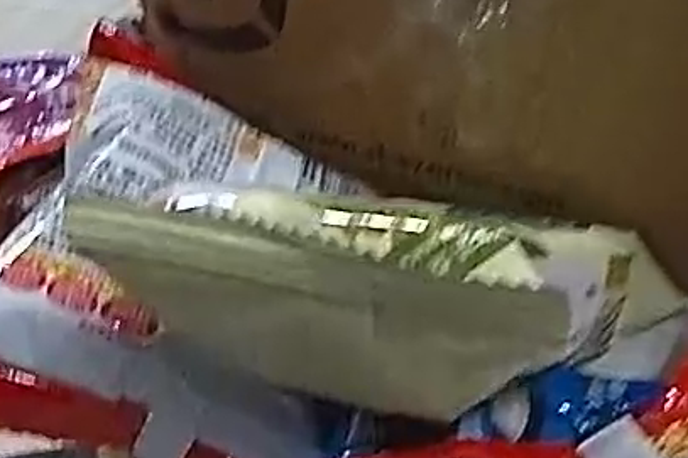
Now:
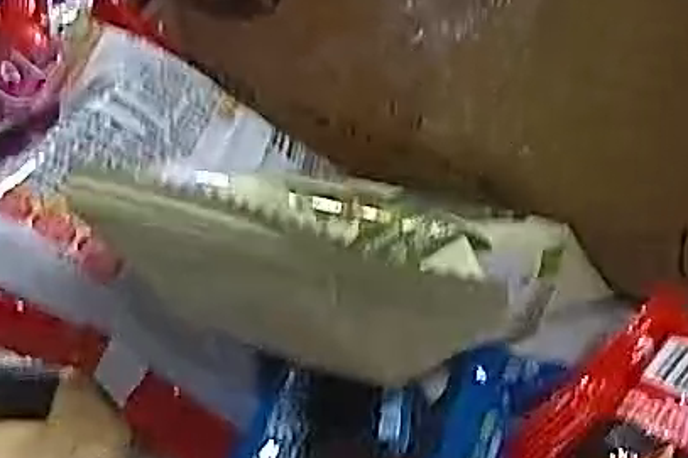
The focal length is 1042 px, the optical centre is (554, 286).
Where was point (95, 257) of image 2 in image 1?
[123, 320]
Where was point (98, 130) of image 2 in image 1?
[111, 181]
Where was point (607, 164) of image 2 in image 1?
[668, 157]
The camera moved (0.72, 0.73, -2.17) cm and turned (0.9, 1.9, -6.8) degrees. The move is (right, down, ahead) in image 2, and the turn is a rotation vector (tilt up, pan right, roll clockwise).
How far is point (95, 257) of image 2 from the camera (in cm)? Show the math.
In image 1: (123, 320)
Lens distortion: too large to triangulate
Depth ≈ 20.1 cm
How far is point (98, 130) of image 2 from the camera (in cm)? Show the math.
In image 1: (111, 181)
Lens distortion: too large to triangulate
Depth ≈ 20.9 cm
